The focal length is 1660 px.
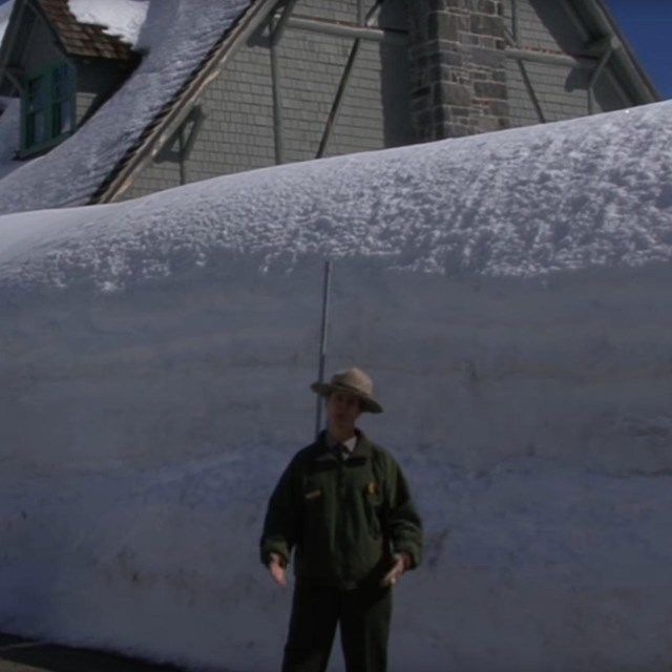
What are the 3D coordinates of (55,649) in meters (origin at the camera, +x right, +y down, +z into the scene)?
(-1.49, 1.66, 8.82)

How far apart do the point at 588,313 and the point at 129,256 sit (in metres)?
3.16

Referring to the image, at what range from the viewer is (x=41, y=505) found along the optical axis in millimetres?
9438

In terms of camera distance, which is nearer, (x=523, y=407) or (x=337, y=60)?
(x=523, y=407)

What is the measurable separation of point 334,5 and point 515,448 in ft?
39.3

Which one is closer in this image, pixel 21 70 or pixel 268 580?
pixel 268 580

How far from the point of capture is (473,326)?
7559mm

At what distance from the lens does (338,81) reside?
18484 mm

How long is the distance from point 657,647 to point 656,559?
0.35 metres

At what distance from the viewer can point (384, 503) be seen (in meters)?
6.14

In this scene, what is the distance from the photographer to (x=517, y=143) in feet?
26.8

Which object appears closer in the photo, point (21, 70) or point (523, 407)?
point (523, 407)

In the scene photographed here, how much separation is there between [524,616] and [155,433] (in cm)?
271

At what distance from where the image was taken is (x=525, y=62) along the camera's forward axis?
19688 millimetres

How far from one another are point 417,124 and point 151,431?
33.2 feet

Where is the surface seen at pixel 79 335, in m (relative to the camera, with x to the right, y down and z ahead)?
(-1.45, 0.00, 9.36)

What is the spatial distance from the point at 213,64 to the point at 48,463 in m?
8.56

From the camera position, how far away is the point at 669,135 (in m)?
7.52

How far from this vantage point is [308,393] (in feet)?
27.0

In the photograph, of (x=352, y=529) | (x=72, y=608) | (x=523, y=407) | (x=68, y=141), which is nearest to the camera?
(x=352, y=529)

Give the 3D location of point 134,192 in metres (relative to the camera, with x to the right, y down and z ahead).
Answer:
(-2.04, -1.45, 16.86)

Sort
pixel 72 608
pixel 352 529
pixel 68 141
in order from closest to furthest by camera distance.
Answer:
pixel 352 529, pixel 72 608, pixel 68 141

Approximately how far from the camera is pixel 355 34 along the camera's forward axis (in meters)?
18.6
